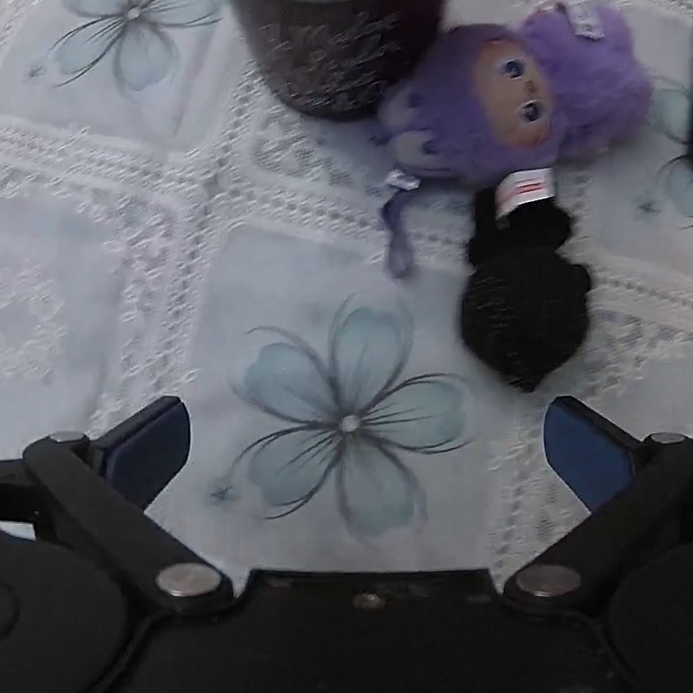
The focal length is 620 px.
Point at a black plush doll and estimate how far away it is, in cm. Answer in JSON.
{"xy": [523, 318], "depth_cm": 17.6}
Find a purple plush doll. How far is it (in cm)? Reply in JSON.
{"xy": [491, 103], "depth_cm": 18.3}
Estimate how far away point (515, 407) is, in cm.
19.8
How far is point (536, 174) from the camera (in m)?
0.191
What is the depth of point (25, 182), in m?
0.212
